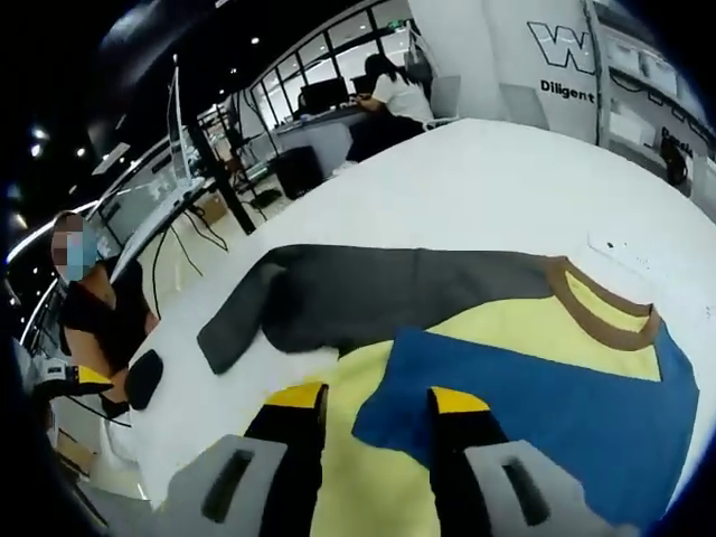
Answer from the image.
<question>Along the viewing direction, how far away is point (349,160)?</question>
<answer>1731 mm</answer>
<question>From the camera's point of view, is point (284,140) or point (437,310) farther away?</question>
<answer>point (284,140)</answer>
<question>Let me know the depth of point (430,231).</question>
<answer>251 mm</answer>
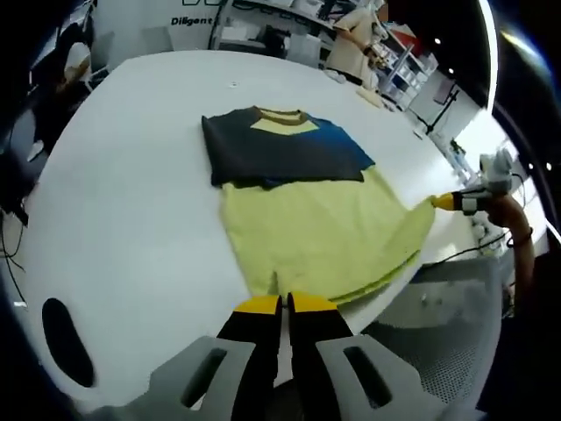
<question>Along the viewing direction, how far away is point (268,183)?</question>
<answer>249 mm</answer>
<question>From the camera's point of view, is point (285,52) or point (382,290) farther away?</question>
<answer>point (285,52)</answer>
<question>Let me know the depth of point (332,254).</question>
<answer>226 mm</answer>
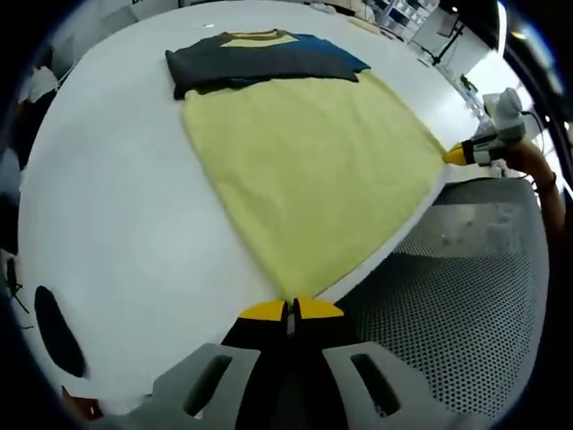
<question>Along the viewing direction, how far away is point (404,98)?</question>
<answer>285 mm</answer>
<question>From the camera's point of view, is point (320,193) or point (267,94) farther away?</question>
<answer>point (267,94)</answer>
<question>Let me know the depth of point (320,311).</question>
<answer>92 mm</answer>
